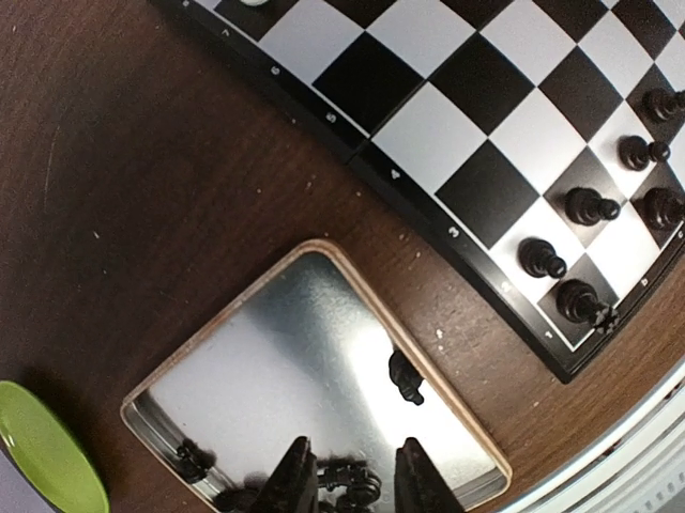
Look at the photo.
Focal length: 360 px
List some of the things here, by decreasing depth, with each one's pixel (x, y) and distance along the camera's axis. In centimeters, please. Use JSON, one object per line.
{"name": "black chess piece", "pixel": [194, 464], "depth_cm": 18.5}
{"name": "metal tray", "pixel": [305, 351], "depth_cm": 16.8}
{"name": "black chess piece", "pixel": [404, 374], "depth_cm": 15.2}
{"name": "black chess piece", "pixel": [577, 300], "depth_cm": 12.7}
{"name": "black chess piece", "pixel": [536, 257], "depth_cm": 12.5}
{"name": "chessboard", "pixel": [537, 145], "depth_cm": 12.4}
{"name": "black chess piece", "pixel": [584, 206], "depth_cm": 11.9}
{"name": "black chess piece", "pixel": [635, 153], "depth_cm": 11.2}

